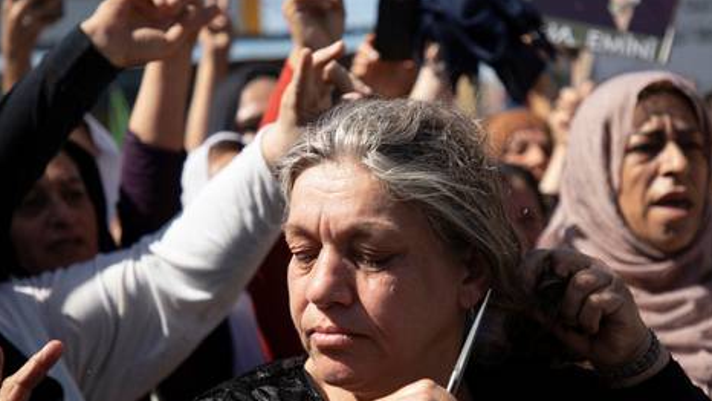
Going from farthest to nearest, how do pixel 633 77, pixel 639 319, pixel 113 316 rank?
pixel 633 77 → pixel 113 316 → pixel 639 319

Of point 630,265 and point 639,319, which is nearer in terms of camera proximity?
point 639,319

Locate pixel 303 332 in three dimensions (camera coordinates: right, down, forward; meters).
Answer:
(-0.08, 0.20, 2.01)

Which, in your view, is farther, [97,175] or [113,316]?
[97,175]

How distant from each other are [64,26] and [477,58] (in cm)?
703

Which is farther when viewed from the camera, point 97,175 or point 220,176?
point 97,175

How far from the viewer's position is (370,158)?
2.02 metres

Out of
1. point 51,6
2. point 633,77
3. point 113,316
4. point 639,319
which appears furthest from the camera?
point 51,6

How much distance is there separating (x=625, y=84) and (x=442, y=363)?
4.69ft

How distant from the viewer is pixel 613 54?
4.81m

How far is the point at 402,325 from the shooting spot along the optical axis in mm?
1996

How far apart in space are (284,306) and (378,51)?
0.76m

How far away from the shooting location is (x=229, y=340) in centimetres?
328

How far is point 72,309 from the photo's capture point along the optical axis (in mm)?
2766

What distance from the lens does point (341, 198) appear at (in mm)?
2004

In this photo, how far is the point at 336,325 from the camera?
6.45 ft

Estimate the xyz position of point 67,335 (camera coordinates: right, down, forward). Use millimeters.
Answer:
(-584, 274, 2762)

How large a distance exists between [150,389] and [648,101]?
1386mm

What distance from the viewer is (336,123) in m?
2.12

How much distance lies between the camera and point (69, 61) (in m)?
2.86

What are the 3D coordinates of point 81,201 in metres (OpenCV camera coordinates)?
(-0.66, 0.00, 3.28)

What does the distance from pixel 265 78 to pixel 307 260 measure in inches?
104

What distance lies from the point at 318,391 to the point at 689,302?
4.69 feet
